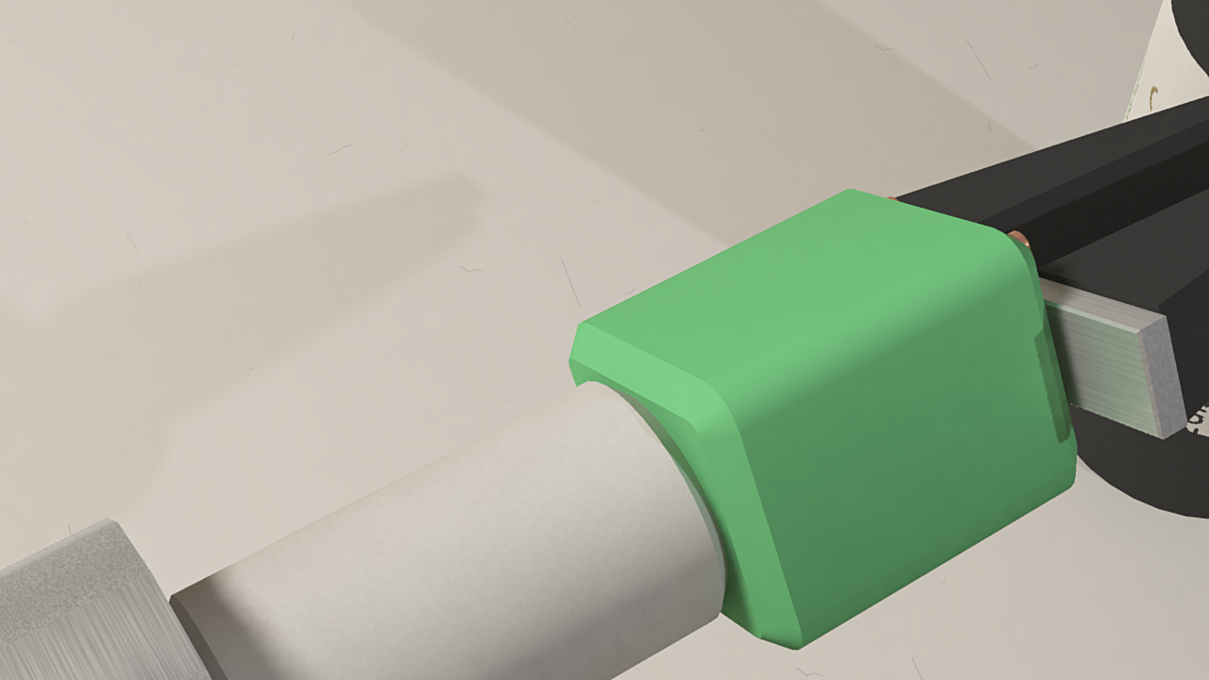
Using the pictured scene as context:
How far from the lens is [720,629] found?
51.9 cm

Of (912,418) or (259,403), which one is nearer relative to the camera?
(912,418)

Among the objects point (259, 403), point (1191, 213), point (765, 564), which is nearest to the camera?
point (765, 564)

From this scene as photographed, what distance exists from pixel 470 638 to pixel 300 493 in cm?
28.6

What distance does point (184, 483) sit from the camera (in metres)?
0.55

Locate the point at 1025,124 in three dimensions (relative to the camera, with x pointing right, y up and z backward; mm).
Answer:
(141, 72, -631)

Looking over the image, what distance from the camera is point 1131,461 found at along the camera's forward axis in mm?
534

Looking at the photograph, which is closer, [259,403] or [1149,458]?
[1149,458]

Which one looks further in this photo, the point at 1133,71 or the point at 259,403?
the point at 1133,71

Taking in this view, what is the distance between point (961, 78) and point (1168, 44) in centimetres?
19.9

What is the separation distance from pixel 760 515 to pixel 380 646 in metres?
0.06

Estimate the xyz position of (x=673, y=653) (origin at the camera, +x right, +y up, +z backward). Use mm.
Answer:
(19, -85, -515)

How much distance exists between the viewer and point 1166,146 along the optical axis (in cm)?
35.0

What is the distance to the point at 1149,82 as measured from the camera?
46.0cm

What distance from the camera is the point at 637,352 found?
11.57 inches

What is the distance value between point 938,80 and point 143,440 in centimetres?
28.9

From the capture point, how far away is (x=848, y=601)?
290mm

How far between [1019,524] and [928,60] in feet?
0.60

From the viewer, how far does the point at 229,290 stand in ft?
1.93

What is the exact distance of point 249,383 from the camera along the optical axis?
0.57m

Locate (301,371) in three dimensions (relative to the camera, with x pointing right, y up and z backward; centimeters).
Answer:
(-9.1, -1.0, -57.0)

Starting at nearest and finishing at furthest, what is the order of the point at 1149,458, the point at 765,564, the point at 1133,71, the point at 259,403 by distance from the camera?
the point at 765,564
the point at 1149,458
the point at 259,403
the point at 1133,71

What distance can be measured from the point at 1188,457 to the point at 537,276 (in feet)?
0.66
